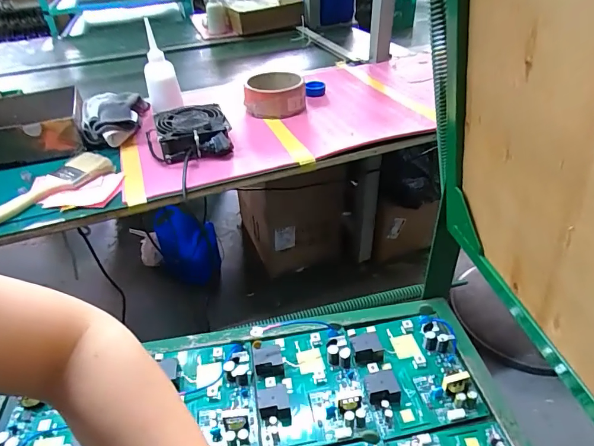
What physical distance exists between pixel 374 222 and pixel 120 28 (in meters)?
1.074

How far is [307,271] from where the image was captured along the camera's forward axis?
1489mm

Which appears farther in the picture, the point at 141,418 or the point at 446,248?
the point at 446,248

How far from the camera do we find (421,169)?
1.243 meters

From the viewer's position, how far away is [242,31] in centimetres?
124.6

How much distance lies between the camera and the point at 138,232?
143.2 cm

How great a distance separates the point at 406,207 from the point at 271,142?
74.3cm

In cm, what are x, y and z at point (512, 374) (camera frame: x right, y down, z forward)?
(60.8, 42.7, 114.6)

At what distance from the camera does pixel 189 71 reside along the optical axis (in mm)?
1023

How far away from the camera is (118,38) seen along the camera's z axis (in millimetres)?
1312

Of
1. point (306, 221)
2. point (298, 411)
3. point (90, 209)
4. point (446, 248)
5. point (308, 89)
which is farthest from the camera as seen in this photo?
point (306, 221)

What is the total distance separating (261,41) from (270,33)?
10.2 centimetres

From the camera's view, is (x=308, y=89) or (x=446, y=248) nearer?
(x=446, y=248)

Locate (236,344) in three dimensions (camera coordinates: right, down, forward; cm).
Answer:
(-7.2, 14.4, 47.6)

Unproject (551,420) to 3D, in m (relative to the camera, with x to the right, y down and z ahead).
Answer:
(0.658, 0.509, 1.051)

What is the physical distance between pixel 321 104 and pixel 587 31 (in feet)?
2.174

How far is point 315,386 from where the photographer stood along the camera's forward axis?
44.1 cm

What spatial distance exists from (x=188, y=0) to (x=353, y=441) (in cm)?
152.6

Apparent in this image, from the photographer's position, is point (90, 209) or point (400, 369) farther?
point (90, 209)

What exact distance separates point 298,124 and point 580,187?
1.895 feet

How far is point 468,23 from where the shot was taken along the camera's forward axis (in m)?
0.320

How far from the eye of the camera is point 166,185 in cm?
65.6

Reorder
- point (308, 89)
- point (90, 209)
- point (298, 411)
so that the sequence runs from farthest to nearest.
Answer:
point (308, 89), point (90, 209), point (298, 411)
